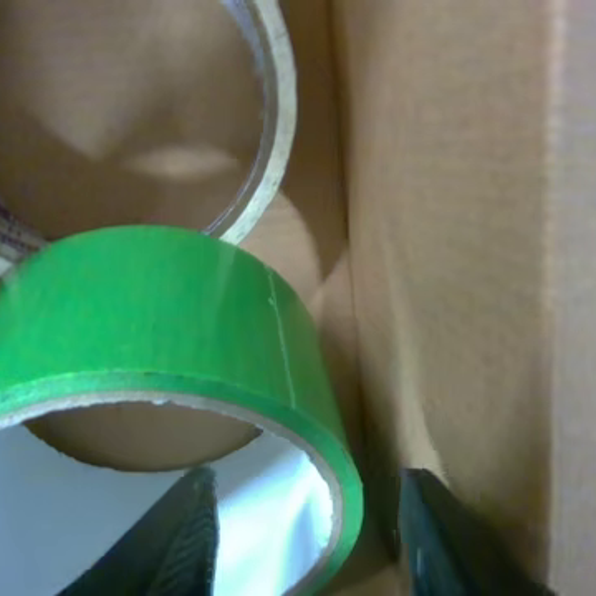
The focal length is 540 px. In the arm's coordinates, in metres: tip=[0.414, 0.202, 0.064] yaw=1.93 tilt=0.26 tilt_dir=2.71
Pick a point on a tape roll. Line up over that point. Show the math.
Tape roll: at (141, 315)
Going straight down, the gripper lands at: (308, 485)
Gap right in the picture ≈ -0.028 m
Gap up in the picture ≈ 0.032 m
Picture right, in the arm's axes = (cos(yaw), sin(yaw)) = (cos(1.93), sin(1.93)) = (-0.352, 0.936)
Picture up, in the arm's axes = (-sin(yaw), cos(yaw)) = (-0.936, -0.352)
Move = gap right * picture right + gap up * picture up = -0.028 * (-0.352, 0.936) + 0.032 * (-0.936, -0.352) = (-0.020, -0.037) m
New position = tip + move = (0.414, 0.202) + (-0.020, -0.037) = (0.394, 0.165) m
Distance to move = sqrt((-0.020)^2 + (-0.037)^2) = 0.042 m
Lined up before moving (within 0.02 m)? 0.042 >= 0.02, so no
